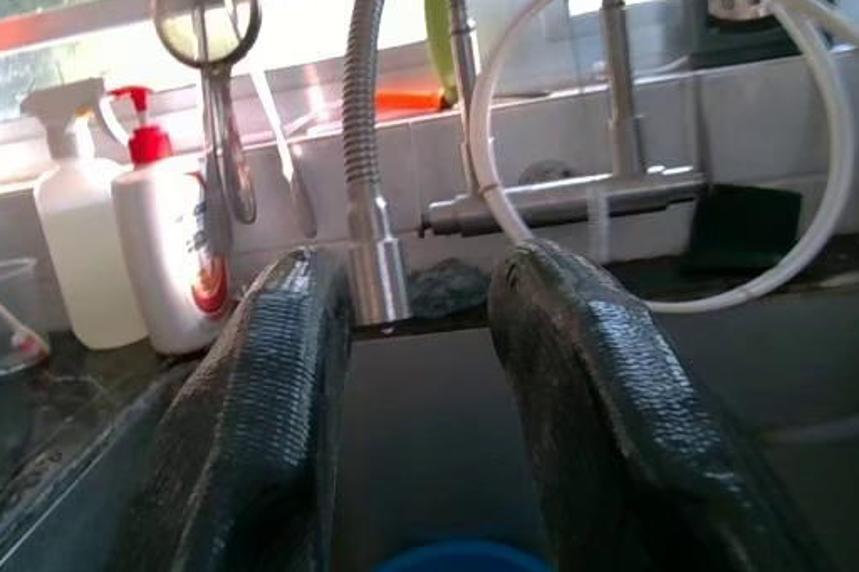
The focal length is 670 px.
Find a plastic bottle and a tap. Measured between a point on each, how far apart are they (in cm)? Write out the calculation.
Plastic bottle: at (74, 203), depth ≈ 48.2 cm
Tap: at (376, 275), depth ≈ 26.4 cm
Offset across the image ≈ 22.1 cm
Depth offset = 48.2 − 26.4 = 21.8 cm
Distance = √(offset across the image² + depth offset²) = √(22.1² + 21.8²) = 31.0 cm
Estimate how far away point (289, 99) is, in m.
0.562
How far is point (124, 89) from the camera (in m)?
0.468
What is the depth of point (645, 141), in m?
0.438
